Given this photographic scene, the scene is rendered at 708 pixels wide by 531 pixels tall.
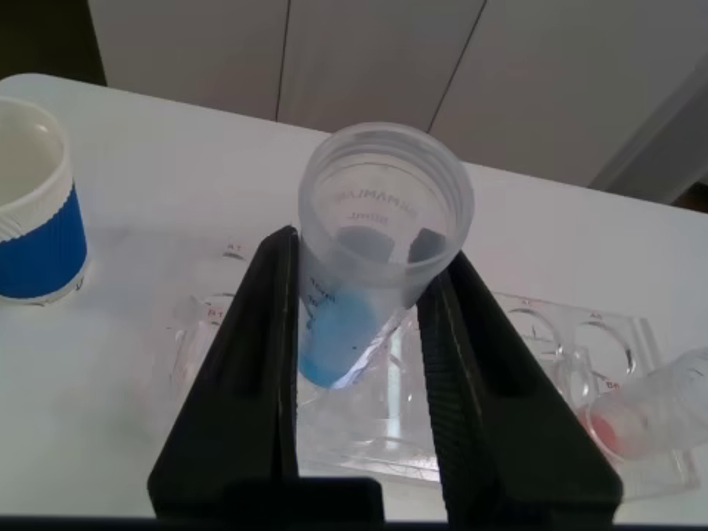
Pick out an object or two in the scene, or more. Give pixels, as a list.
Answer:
- tube [353, 319]

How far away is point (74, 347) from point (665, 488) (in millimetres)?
337

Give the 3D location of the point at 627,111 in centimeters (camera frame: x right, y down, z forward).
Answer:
(47.2, -26.8, 87.1)

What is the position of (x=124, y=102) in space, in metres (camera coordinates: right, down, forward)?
(-0.181, -0.129, 0.358)

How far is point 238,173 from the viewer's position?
0.343m

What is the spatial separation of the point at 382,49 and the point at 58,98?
2.782 feet

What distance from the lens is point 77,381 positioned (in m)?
0.238

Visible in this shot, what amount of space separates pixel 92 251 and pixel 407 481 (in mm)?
227

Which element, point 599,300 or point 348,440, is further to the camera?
point 599,300

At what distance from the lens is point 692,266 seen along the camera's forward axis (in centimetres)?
38.9

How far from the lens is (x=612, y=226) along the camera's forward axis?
0.395 m

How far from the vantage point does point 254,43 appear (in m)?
1.032

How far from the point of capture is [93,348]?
0.249 m

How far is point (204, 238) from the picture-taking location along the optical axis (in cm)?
30.6

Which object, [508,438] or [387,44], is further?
[387,44]

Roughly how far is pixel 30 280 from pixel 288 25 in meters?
0.938

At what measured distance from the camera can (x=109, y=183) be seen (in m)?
0.312

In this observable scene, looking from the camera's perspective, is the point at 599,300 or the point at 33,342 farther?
the point at 599,300
